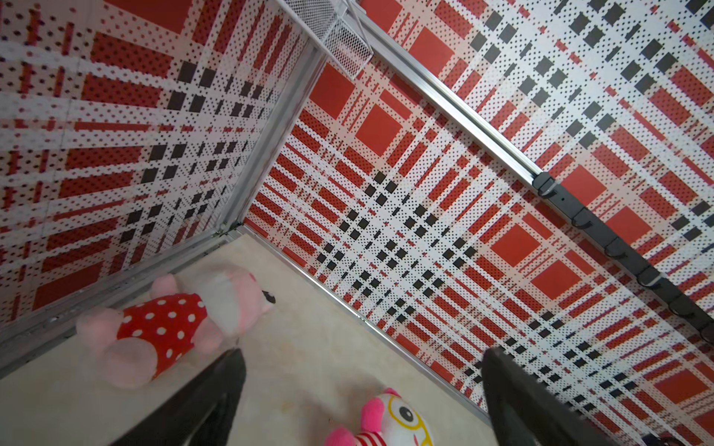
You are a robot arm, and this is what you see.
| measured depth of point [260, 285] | 47.6 centimeters |
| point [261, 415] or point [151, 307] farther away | Point [261, 415] |
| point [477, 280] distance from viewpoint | 56.7 centimeters |
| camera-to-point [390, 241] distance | 57.3 centimeters |
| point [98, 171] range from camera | 25.8 centimeters |
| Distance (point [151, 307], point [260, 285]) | 20.4 centimeters |
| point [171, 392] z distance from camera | 28.4 centimeters |
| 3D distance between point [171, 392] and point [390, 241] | 42.8 centimeters |
